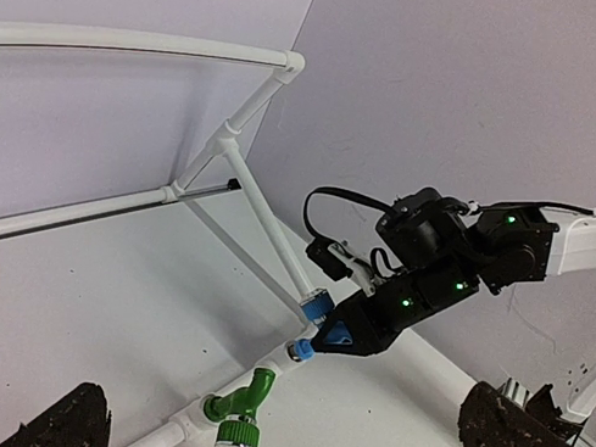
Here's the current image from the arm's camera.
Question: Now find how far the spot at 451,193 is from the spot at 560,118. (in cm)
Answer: Around 23.3 cm

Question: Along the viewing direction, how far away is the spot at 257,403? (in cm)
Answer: Around 35.9 cm

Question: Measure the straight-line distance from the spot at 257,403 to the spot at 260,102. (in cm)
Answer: Around 45.4 cm

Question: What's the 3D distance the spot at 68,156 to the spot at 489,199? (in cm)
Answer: Around 70.2 cm

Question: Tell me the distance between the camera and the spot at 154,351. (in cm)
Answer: Around 49.8 cm

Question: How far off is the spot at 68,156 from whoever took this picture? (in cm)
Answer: Around 58.7 cm

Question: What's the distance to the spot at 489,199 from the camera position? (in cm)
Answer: Around 66.3 cm

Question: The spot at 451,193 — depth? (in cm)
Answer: Around 70.2 cm

